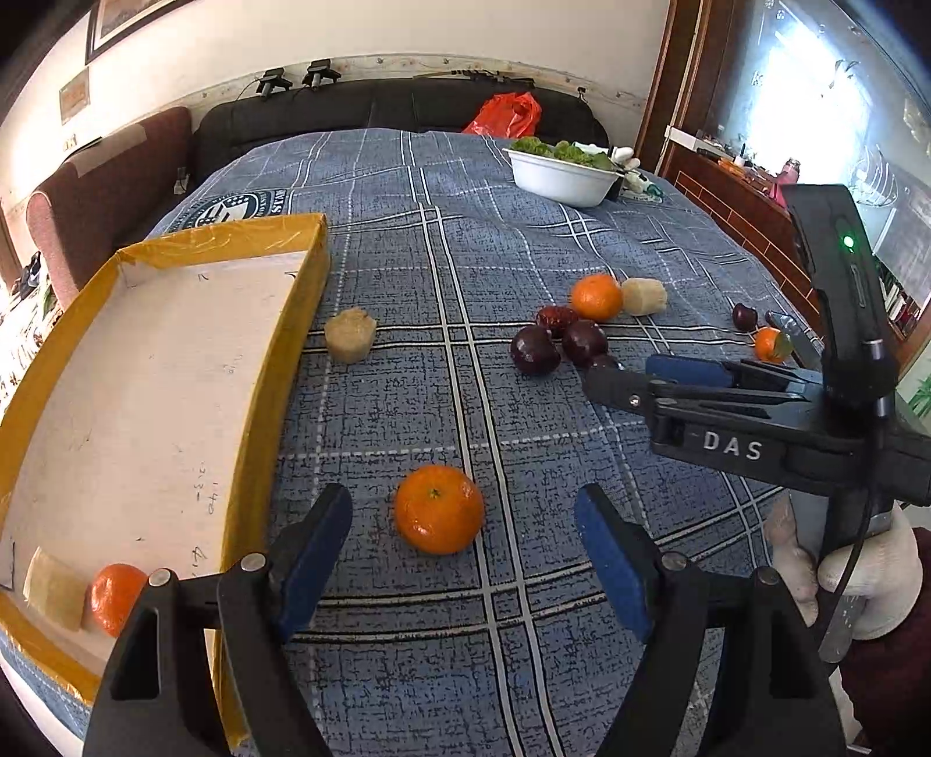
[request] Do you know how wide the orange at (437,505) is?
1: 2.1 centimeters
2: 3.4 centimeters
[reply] 2
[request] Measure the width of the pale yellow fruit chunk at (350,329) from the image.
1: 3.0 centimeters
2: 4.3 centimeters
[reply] 1
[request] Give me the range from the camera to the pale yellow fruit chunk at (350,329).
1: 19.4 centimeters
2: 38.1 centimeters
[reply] 1
